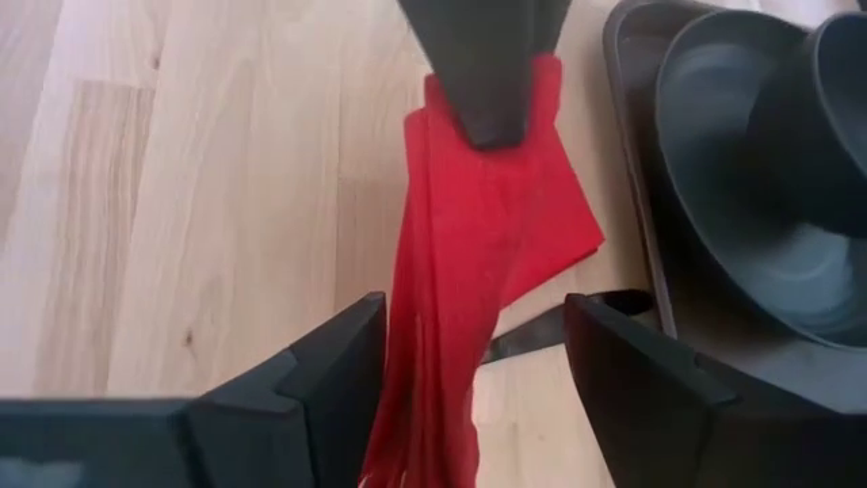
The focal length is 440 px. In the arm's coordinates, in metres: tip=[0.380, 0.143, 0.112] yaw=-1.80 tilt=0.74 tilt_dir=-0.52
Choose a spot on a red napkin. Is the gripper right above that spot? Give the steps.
Red napkin: pixel (501, 228)
Going straight down, the gripper lands at: (475, 316)
Gap right in the picture ~ -0.003 m
Gap up in the picture ~ 0.014 m
Picture right, in the arm's axes = (cos(yaw), sin(yaw)) = (cos(-1.80), sin(-1.80)) = (-0.227, -0.974)
Picture up, in the arm's axes = (-sin(yaw), cos(yaw)) = (0.974, -0.227)
Move = gap right * picture right + gap up * picture up = -0.003 * (-0.227, -0.974) + 0.014 * (0.974, -0.227) = (0.014, 0.000) m
Target = tip + move = (0.380, 0.143) + (0.014, 0.000) = (0.394, 0.143) m
Length of the move = sqrt(0.014**2 + 0.000**2) = 0.014 m
Lined up (within 0.02 m)? 0.014 < 0.02, so yes
